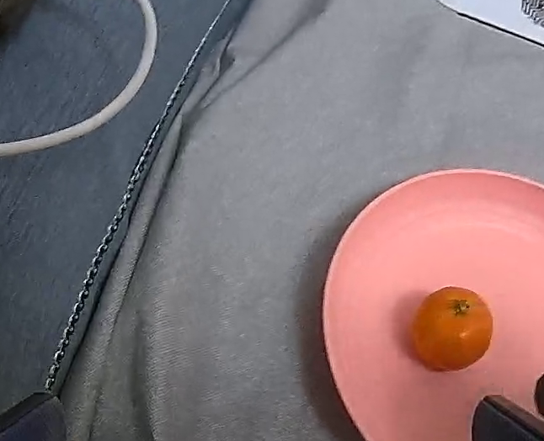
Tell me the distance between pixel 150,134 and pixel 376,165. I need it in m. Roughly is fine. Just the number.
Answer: 0.13
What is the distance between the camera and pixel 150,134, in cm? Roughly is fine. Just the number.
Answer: 31
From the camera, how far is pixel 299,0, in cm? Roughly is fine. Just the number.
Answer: 45
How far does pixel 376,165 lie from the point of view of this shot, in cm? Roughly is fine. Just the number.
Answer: 36
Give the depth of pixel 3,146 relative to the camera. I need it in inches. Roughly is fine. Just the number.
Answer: 6
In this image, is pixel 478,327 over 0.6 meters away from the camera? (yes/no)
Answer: no
